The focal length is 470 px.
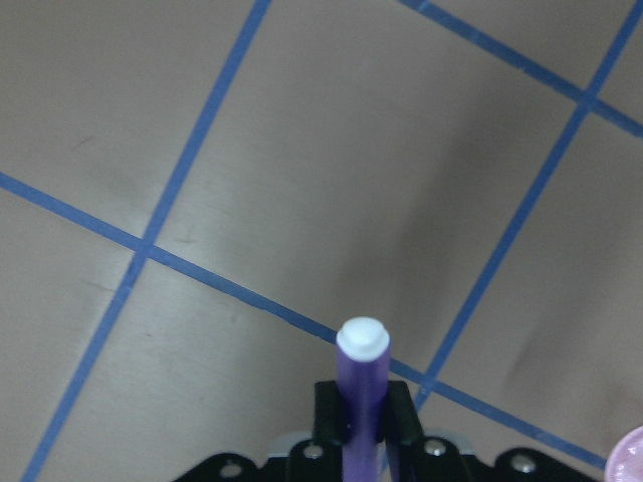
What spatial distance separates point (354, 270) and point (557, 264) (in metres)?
0.156

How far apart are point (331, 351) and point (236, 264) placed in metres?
0.098

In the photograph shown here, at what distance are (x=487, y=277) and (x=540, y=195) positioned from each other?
73 millimetres

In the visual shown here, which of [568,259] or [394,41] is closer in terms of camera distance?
[394,41]

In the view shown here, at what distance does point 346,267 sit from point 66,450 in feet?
0.838

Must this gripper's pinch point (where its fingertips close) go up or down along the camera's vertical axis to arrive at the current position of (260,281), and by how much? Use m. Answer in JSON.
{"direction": "up", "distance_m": 0.029}

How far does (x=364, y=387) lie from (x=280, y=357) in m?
0.226

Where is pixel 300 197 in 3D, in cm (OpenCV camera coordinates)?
(-1.7, -3.3, 34.1)

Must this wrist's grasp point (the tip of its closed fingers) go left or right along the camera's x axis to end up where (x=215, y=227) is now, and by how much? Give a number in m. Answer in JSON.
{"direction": "left", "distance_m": 0.092}

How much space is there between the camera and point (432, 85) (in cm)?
33.6

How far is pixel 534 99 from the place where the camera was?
34.0cm

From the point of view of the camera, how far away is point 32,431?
1.155ft

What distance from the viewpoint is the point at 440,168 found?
343 mm

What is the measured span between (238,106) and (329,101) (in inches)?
2.54

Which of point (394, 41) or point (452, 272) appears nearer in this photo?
point (394, 41)

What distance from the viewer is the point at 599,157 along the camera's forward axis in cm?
34.8

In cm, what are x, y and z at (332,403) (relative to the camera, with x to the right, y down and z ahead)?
(0.2, 4.9, 14.2)

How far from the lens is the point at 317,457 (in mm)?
111

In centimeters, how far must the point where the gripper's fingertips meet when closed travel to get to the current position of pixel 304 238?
19.6

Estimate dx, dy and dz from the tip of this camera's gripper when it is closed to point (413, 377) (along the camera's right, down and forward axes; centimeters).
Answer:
(5.7, 4.7, 20.1)

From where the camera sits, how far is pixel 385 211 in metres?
0.345

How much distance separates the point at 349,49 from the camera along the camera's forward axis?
1.082 ft

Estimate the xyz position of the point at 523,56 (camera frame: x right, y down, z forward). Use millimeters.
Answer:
(144, -135, 336)

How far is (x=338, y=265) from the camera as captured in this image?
1.143 feet
